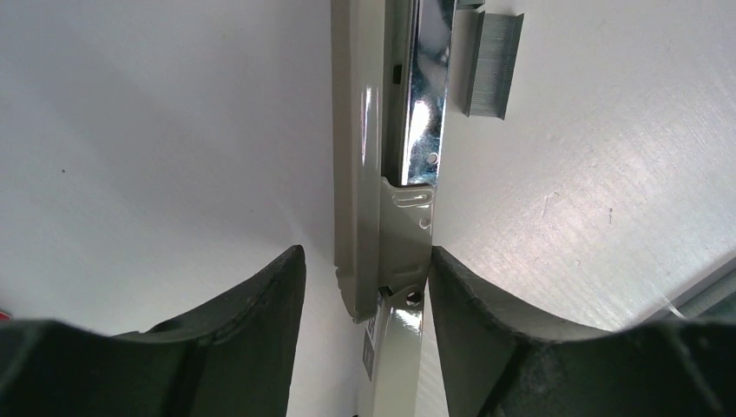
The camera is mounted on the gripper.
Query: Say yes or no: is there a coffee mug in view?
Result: No, there's no mug.
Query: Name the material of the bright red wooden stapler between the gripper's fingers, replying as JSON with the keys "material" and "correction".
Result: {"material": "metal", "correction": "The stapler is grey and shiny metal, not bright red wood."}
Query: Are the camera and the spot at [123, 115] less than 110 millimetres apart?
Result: No.
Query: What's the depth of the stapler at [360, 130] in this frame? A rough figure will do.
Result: 107 millimetres.
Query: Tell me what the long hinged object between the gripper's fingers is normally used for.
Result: It is a stapler, normally used to fasten sheets of paper together with staples.
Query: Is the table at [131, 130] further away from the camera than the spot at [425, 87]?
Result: Yes.
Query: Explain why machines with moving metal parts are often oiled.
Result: Oil reduces friction between the parts, so they move smoothly and wear out more slowly.
